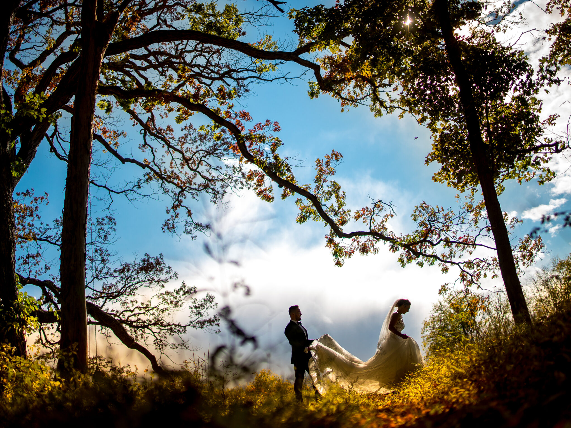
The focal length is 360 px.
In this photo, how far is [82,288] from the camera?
603 centimetres

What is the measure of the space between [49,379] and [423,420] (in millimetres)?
4942

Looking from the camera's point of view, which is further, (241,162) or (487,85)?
(241,162)

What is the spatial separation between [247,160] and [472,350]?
778cm

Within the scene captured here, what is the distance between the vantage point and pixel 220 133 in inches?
457

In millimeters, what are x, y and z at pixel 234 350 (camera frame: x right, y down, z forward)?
(-454, 1225, 3230)

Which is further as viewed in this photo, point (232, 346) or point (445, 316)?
point (445, 316)

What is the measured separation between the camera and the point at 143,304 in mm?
11259

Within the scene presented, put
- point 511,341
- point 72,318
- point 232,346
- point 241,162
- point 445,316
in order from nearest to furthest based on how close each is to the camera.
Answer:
point 232,346, point 511,341, point 72,318, point 241,162, point 445,316

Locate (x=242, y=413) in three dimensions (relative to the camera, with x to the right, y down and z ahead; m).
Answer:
(-0.24, 1.12, 2.01)

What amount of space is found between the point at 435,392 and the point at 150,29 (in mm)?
11110

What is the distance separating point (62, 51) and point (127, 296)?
7.18m

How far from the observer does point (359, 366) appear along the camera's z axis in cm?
819

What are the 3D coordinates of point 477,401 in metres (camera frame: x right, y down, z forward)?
(1.33, 1.30, 2.47)

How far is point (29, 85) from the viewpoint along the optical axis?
10.0 meters

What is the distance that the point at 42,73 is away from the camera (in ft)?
35.7

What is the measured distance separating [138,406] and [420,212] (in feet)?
30.6

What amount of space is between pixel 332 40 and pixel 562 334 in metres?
7.82

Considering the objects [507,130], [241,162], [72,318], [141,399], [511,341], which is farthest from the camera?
[241,162]

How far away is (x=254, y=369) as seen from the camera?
315 centimetres

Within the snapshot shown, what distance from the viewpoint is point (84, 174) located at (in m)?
6.46

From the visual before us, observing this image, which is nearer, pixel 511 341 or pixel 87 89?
pixel 511 341

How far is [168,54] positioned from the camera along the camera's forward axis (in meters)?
10.8
